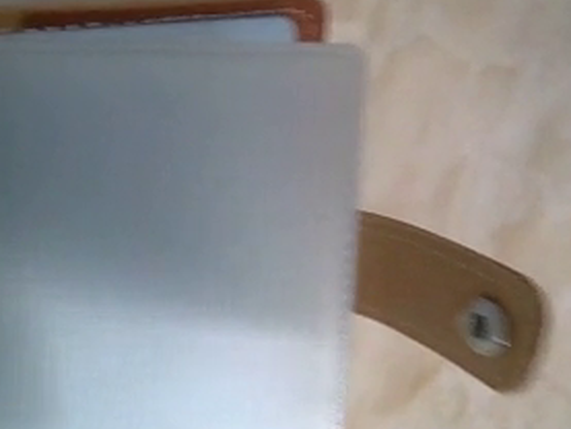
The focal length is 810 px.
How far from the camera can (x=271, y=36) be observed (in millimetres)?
132

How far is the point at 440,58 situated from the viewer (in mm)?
178

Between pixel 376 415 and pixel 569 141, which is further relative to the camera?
pixel 569 141

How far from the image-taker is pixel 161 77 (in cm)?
10.0

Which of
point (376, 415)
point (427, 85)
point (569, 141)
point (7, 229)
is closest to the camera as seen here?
point (7, 229)

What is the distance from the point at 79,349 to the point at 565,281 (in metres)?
0.21

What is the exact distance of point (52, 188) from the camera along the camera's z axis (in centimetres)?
9.8

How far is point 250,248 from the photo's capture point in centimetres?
11.3

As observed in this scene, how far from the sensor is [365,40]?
0.16 meters

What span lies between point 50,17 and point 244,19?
0.03 m

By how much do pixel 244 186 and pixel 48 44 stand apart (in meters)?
0.03

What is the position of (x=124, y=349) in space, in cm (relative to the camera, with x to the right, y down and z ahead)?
(-2.2, 1.8, 10.8)

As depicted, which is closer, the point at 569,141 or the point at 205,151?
the point at 205,151

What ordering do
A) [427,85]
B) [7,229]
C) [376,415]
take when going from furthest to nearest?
[376,415], [427,85], [7,229]

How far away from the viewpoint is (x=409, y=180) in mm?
184

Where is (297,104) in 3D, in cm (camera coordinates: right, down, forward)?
(0.2, -1.5, 11.0)

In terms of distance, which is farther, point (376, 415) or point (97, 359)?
point (376, 415)

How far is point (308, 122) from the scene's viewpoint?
0.11 m

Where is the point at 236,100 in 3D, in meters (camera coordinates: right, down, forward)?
(-0.007, -0.015, 0.106)

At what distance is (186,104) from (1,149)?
0.02 m

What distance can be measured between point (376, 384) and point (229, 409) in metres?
0.09

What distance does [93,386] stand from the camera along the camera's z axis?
0.11m

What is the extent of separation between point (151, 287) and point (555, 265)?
0.19 metres
